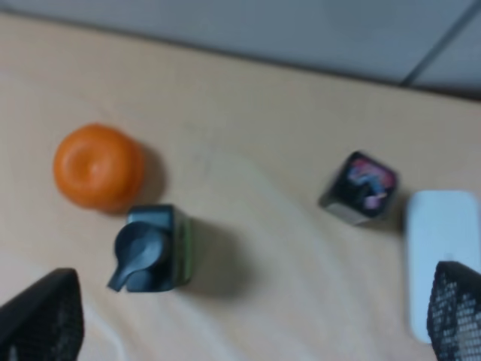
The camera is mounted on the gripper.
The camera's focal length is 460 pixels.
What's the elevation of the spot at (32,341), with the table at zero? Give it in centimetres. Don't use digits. Thirty-four centimetres
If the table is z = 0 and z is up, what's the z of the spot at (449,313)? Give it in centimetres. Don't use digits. Thirty-two centimetres
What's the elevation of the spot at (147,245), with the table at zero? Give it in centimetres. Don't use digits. Fifteen centimetres
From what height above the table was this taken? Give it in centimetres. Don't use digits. Forty-three centimetres
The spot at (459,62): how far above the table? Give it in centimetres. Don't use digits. Five centimetres
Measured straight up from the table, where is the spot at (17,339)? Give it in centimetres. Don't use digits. Thirty-five centimetres
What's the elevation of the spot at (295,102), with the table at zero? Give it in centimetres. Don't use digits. Zero centimetres
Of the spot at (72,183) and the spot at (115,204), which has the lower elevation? The spot at (115,204)
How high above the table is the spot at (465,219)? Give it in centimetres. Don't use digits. Three centimetres
